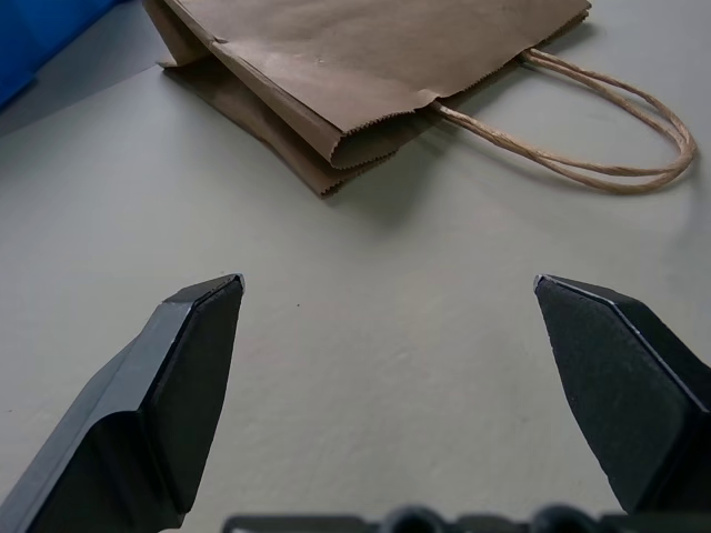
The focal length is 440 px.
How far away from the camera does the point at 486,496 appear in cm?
11.4

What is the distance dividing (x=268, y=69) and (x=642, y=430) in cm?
18.7

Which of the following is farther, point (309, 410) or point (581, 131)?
point (581, 131)

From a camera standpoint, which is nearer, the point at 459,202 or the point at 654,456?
the point at 654,456

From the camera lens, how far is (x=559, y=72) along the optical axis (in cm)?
21.8

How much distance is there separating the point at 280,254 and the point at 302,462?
73mm

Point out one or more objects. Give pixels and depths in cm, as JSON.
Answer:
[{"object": "bag", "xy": [367, 67], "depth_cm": 20.1}]

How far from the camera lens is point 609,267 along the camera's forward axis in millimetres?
151

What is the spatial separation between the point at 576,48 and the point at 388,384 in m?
0.209

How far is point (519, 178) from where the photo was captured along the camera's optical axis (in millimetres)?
178

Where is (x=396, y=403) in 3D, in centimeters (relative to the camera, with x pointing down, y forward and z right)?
(3.9, 13.0, 1.1)

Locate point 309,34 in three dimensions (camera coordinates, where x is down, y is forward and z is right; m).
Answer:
(-0.114, 0.210, -0.023)

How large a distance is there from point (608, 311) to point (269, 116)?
6.87 inches

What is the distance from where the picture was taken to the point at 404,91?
0.194m

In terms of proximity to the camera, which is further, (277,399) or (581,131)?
(581,131)

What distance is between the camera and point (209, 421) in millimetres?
80

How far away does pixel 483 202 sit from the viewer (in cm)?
17.2

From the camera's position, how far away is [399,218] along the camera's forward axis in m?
0.168
